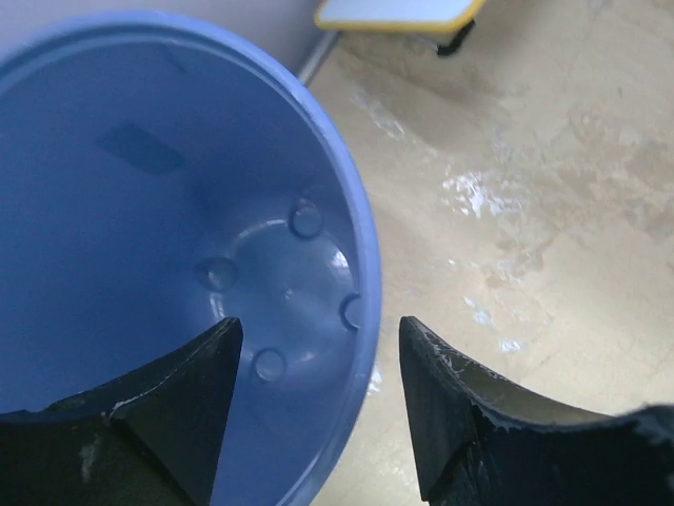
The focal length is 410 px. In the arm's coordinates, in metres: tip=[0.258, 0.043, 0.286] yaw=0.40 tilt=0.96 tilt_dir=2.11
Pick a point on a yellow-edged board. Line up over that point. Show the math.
Yellow-edged board: at (419, 16)
Spot straight below the gripper: (381, 313)
Error right in the image ≈ 0.042 m
Error up in the image ≈ 0.227 m
Image right, in the arm's axes = (cos(yaw), sin(yaw)) = (cos(0.40), sin(0.40)) = (0.921, 0.389)
Image up, in the arm's axes = (-sin(yaw), cos(yaw)) = (-0.389, 0.921)
Move = error right × image right + error up × image up = 0.042 × (0.921, 0.389) + 0.227 × (-0.389, 0.921) = (-0.050, 0.225) m
New position = tip + move = (0.258, 0.043) + (-0.050, 0.225) = (0.208, 0.268) m
Distance to move = √((-0.050)² + 0.225²) = 0.230 m
Lined up before the move (within 0.02 m)? 0.230 ≥ 0.02, so no
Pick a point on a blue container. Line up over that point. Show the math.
Blue container: at (181, 189)
Spot straight below the gripper: (381, 313)
Error right in the image ≈ -0.144 m
Error up in the image ≈ 0.097 m
Image right, in the arm's axes = (cos(yaw), sin(yaw)) = (cos(0.40), sin(0.40)) = (0.921, 0.389)
Image up, in the arm's axes = (-sin(yaw), cos(yaw)) = (-0.389, 0.921)
Move = error right × image right + error up × image up = -0.144 × (0.921, 0.389) + 0.097 × (-0.389, 0.921) = (-0.170, 0.033) m
New position = tip + move = (0.258, 0.043) + (-0.170, 0.033) = (0.088, 0.076) m
Distance to move = √((-0.170)² + 0.033²) = 0.173 m
Lined up before the move (within 0.02 m)? 0.173 ≥ 0.02, so no
